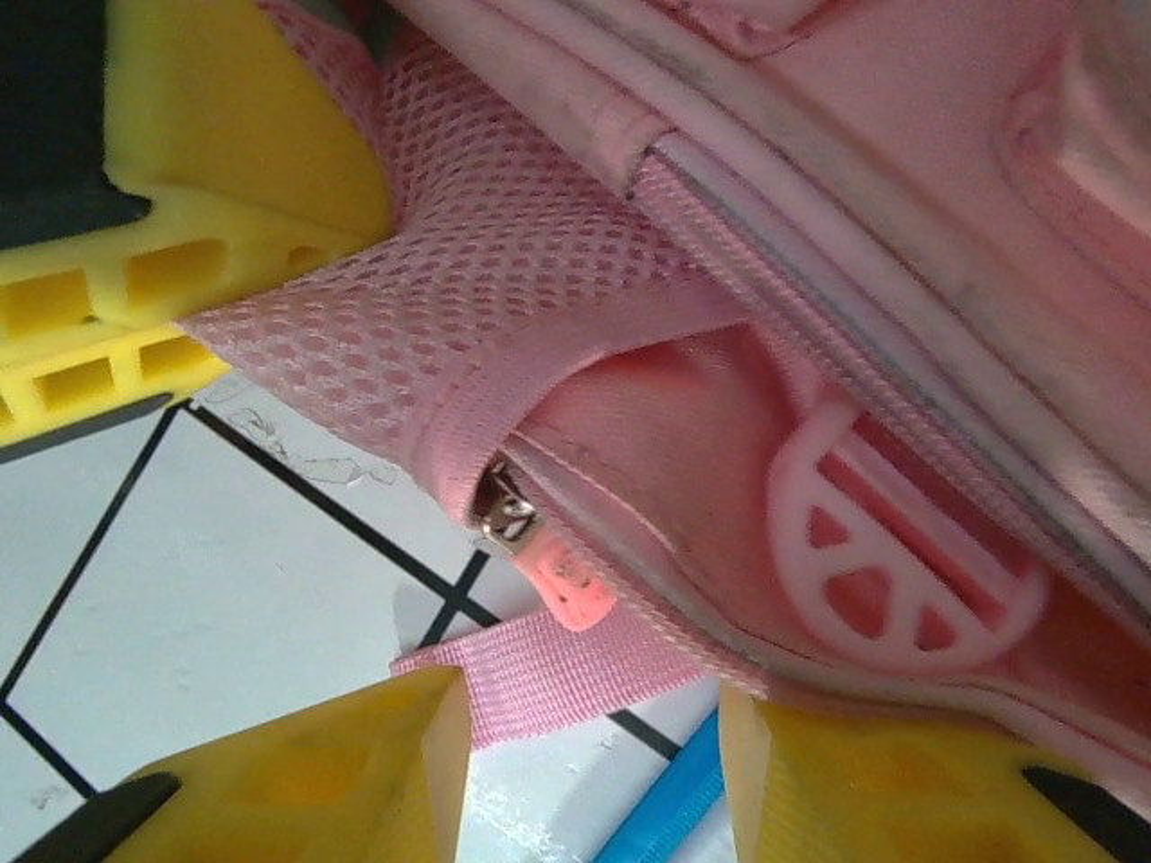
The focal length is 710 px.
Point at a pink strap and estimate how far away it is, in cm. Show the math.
Pixel: (542, 678)
Edge pixels: (530, 616), (565, 727)
Size in the image = sqrt((565 - 530)**2 + (727 - 616)**2) = 116 px
True size ~ 2.6 cm
Distance = focal length * true size / size in the image = 710 * 2.6 / 116 = 15.9 cm
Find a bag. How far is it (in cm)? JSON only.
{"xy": [849, 198], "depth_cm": 7.3}
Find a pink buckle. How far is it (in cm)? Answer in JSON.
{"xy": [885, 576], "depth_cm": 7.8}
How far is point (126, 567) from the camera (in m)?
0.193
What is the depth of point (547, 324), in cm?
8.0
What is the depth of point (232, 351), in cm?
7.7
